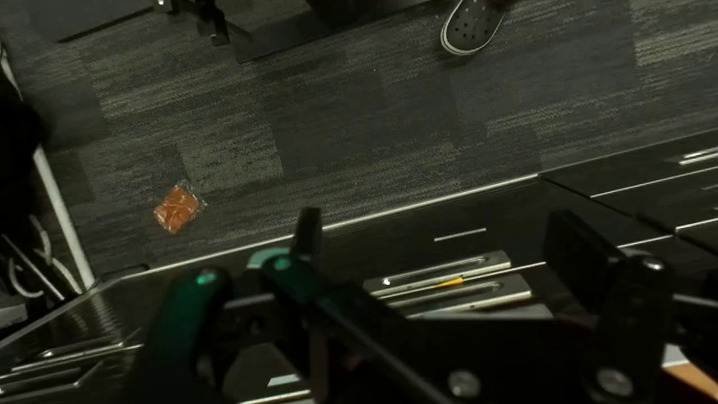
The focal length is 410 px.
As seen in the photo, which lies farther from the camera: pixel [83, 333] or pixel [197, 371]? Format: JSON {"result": "pixel [83, 333]"}
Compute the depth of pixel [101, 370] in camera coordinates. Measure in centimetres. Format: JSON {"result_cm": 59.8}
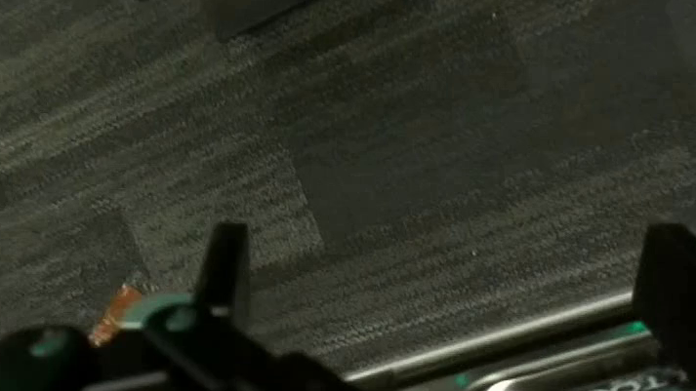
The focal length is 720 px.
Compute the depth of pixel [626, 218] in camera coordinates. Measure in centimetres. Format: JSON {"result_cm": 103.5}
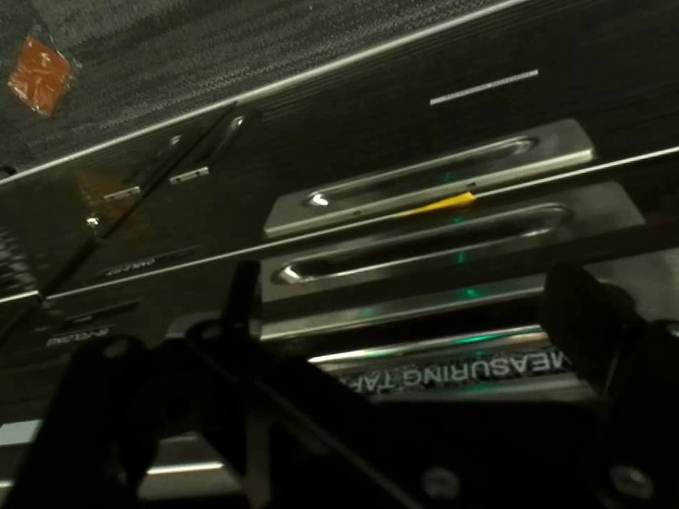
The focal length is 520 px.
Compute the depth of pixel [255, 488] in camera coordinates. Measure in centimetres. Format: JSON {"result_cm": 10.0}
